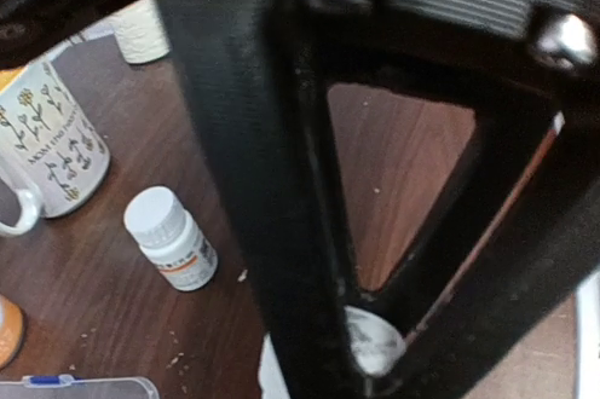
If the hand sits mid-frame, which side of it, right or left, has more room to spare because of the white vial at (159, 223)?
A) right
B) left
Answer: A
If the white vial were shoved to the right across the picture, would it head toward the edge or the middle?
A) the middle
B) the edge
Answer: A
